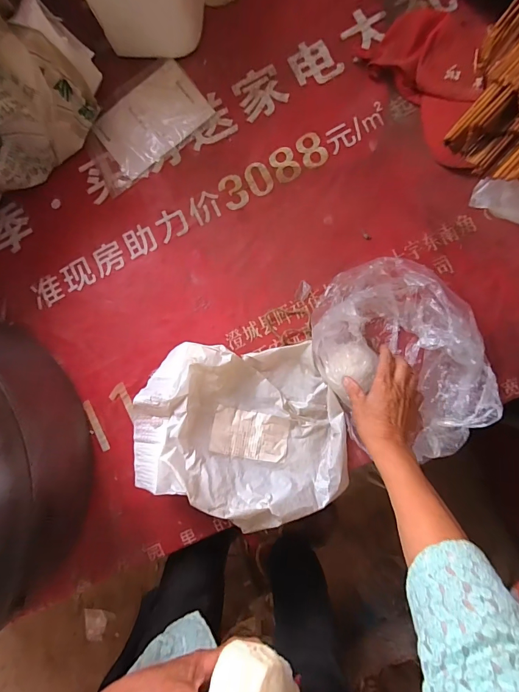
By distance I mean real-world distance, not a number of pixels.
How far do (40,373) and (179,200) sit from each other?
371mm

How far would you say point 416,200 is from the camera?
611 mm

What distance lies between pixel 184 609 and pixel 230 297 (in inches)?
19.01

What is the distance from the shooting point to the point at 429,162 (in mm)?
609

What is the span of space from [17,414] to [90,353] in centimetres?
17.2

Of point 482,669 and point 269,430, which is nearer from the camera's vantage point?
point 482,669

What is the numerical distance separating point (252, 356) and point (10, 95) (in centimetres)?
50.4

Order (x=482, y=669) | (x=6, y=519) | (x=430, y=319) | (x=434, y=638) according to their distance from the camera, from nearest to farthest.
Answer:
(x=482, y=669), (x=434, y=638), (x=6, y=519), (x=430, y=319)

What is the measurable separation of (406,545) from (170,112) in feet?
2.418

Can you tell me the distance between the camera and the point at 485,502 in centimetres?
100.3

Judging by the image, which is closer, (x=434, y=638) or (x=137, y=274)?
(x=434, y=638)

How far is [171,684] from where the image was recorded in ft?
1.061

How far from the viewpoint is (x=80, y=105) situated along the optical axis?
57.0 cm

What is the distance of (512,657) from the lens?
0.267 meters

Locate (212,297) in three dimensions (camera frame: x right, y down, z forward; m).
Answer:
(-0.082, -0.084, 0.630)

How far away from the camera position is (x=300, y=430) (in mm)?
601

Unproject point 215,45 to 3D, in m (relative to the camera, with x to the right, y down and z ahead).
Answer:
(-0.077, -0.525, 0.637)

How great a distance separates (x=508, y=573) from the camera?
3.135 ft

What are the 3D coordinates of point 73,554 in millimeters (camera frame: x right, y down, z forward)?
(-316, 355, 620)

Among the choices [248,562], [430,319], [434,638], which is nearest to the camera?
[434,638]

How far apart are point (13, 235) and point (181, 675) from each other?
27.73 inches

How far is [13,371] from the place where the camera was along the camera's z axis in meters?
0.540

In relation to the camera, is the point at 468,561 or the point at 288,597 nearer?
the point at 468,561
